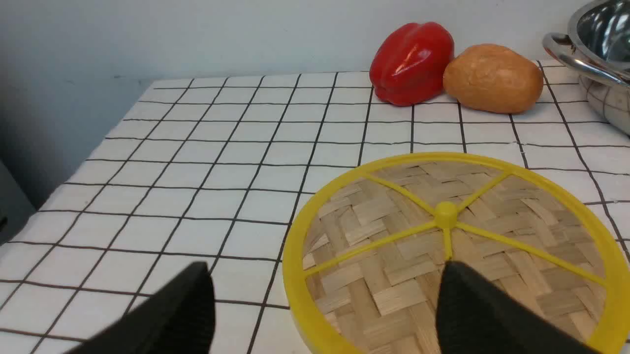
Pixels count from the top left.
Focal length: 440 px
1. Which of these is closer to the viewer: the lid at x=453, y=246 or point x=190, y=160?
a: the lid at x=453, y=246
b: point x=190, y=160
a: the lid at x=453, y=246
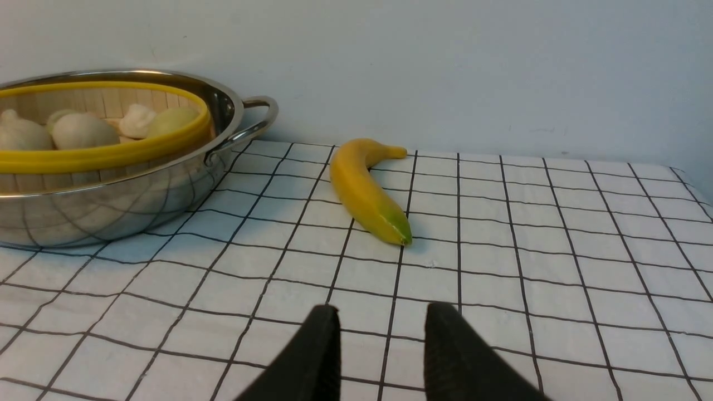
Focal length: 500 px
2. Which of these is closer to the viewer: point x=488, y=115 or the pot at x=111, y=205?
a: the pot at x=111, y=205
b: point x=488, y=115
a: the pot at x=111, y=205
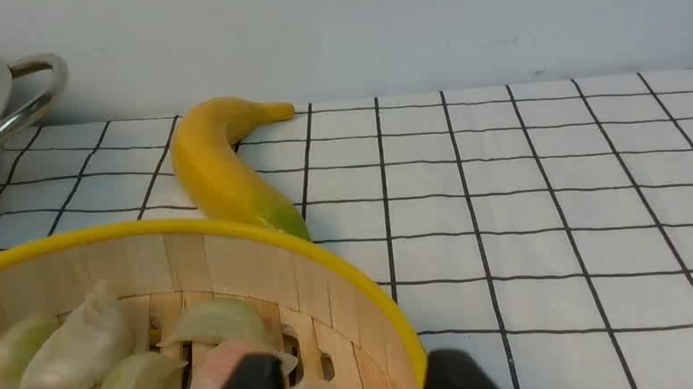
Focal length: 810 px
3. Which of these is closer to the viewer: the steamer at x=237, y=267 or point x=50, y=103?
a: the steamer at x=237, y=267
b: point x=50, y=103
a: the steamer at x=237, y=267
